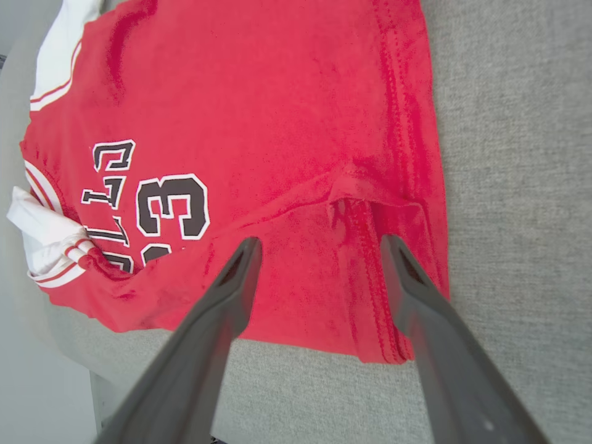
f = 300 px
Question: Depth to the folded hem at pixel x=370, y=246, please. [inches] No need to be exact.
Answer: 5 inches.

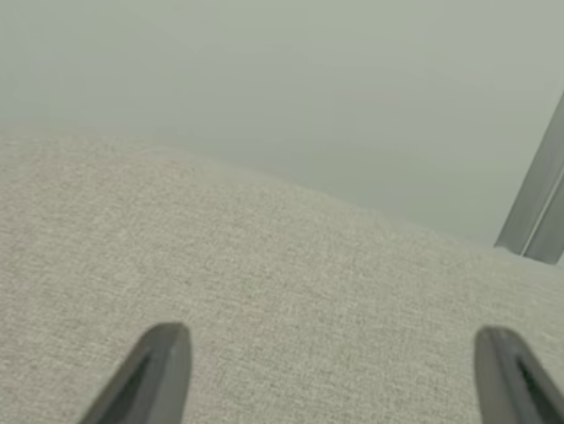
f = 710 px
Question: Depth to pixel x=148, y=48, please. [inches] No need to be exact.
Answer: 31 inches.

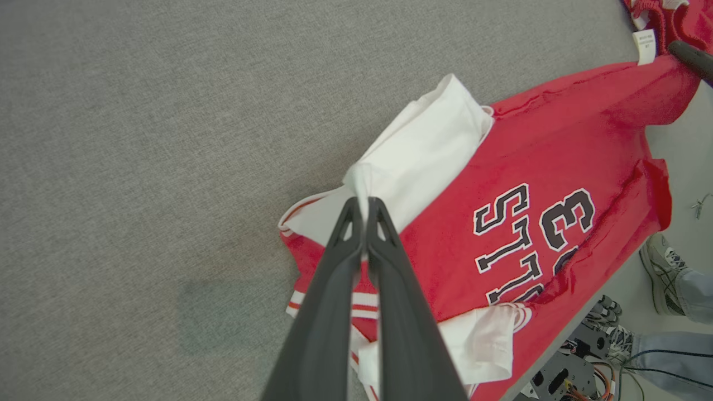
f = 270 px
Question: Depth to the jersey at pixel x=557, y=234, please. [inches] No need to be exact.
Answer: 10 inches.

